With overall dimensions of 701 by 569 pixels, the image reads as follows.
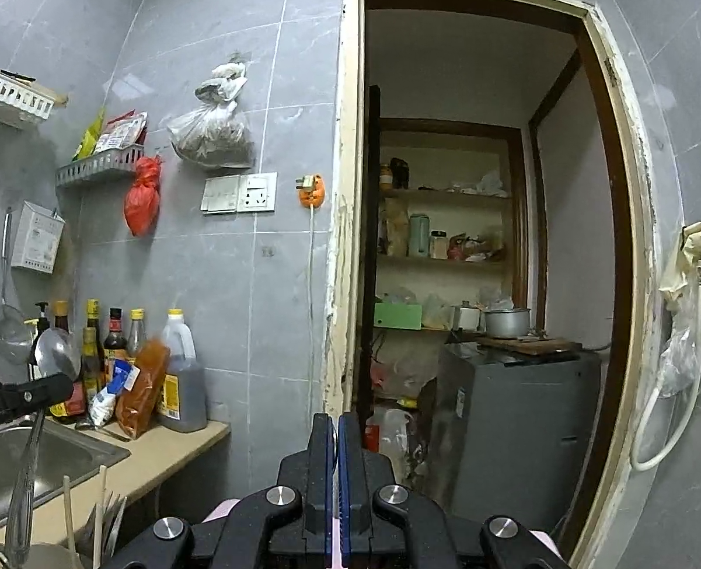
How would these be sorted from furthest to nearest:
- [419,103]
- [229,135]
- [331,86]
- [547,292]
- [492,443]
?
[419,103]
[547,292]
[492,443]
[331,86]
[229,135]

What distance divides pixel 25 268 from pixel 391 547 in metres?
0.983

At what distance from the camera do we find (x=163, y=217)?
30.09 inches

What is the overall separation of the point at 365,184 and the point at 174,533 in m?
0.828

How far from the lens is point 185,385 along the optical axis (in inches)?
25.23

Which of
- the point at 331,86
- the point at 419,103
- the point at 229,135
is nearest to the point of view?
the point at 229,135

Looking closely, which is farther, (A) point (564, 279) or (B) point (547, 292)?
(B) point (547, 292)

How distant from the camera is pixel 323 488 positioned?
0.077m

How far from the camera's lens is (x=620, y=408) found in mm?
643

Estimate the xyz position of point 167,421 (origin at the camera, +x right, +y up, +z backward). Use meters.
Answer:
(-0.379, -0.276, -0.634)

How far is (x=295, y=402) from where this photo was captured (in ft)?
2.321

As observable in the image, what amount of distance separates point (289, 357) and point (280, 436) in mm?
178

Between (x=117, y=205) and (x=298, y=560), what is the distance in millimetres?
988

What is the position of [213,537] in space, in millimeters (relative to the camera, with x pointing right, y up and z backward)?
(-29, -54, -59)

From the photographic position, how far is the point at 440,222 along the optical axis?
6.702ft

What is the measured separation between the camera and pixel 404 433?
1.558 metres

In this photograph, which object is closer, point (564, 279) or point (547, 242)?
point (564, 279)

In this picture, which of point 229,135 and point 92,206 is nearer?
point 229,135

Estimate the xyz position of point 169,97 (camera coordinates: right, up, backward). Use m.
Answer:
(-0.470, 0.524, -0.786)

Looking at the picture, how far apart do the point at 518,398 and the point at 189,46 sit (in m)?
1.430

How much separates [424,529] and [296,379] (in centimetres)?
67.6

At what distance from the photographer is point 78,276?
2.614 ft

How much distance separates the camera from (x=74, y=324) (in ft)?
2.533
